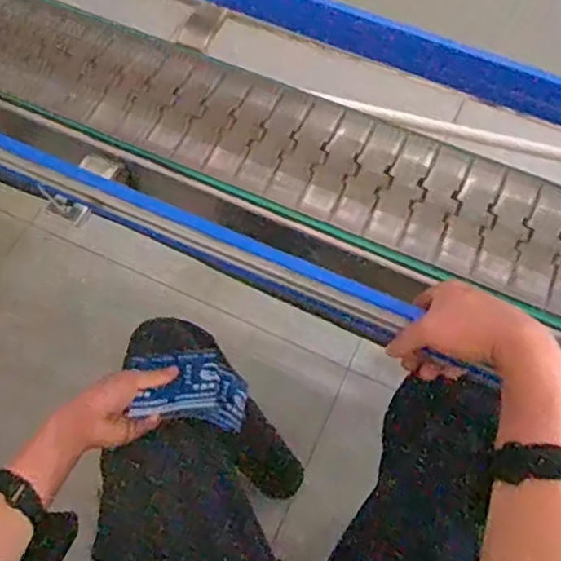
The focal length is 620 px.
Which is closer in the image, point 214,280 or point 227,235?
point 227,235

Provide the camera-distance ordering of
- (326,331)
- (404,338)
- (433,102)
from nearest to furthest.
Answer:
1. (404,338)
2. (433,102)
3. (326,331)

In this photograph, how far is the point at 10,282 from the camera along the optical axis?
4.768ft

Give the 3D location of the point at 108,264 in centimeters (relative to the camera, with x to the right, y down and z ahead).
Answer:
(-41.2, -3.8, 147.1)

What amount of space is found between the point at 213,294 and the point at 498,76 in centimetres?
80.3

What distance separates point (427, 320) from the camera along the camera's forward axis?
20.92 inches

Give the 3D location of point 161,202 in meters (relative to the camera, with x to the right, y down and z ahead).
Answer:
(-0.134, -0.087, 0.690)

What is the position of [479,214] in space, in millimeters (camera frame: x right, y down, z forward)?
(214, -72, 677)

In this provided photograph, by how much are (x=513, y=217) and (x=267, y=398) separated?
794mm

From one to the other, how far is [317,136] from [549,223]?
26.9cm

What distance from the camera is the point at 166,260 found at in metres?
1.451

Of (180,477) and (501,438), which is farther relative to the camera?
(180,477)

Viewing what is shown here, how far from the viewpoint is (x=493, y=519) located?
456 millimetres

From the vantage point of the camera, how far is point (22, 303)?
144.9 cm

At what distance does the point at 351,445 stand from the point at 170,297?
51.5 cm

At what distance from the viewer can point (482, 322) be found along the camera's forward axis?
19.57 inches

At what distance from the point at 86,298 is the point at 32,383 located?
224mm

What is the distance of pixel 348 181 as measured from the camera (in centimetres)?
69.1

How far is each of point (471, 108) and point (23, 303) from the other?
110.1 cm

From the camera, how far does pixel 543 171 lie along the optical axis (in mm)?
706

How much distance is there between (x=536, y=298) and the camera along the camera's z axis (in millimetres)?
643

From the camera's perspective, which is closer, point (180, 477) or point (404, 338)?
point (404, 338)

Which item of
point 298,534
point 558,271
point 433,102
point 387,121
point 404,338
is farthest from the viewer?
point 298,534
